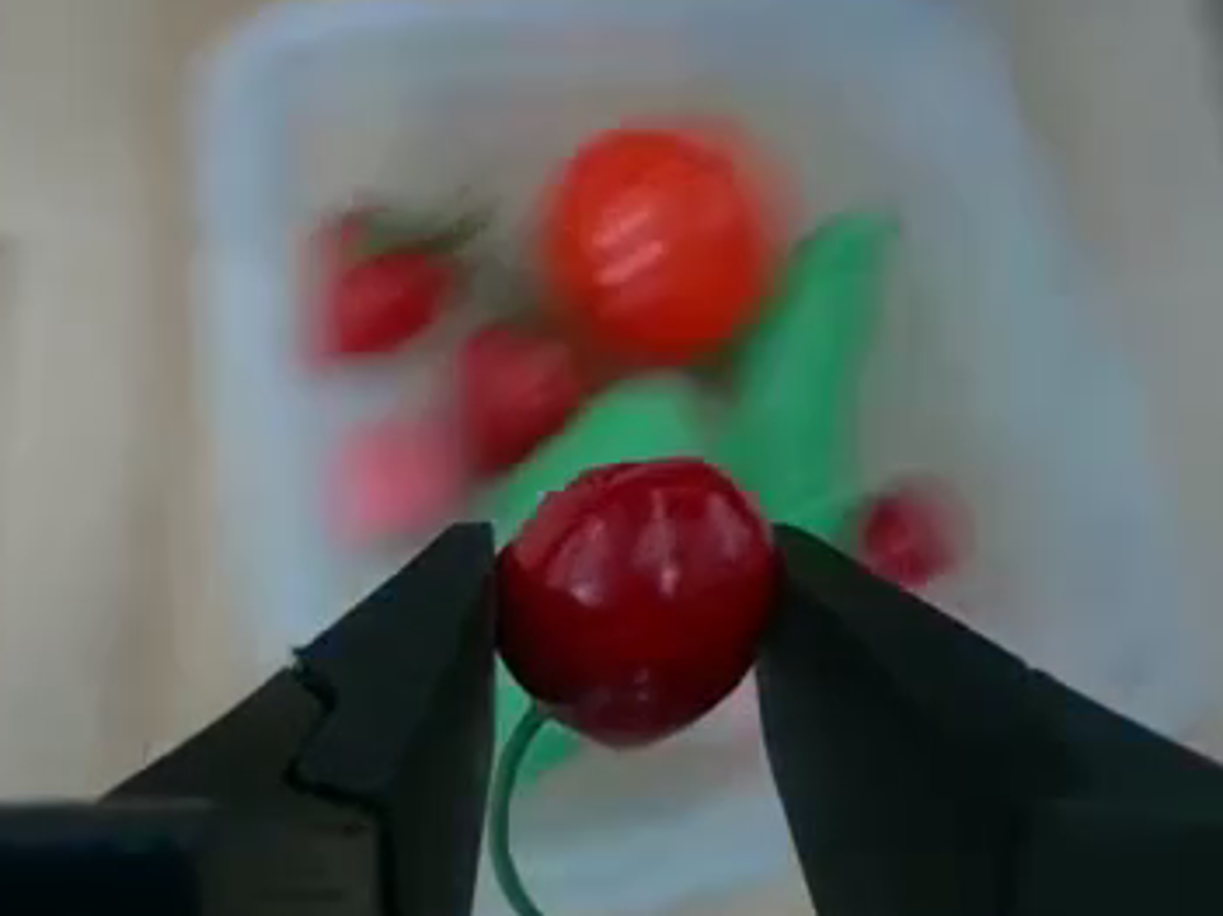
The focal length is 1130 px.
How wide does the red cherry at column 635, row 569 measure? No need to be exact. ~27 mm
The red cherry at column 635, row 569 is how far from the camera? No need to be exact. ~100 mm
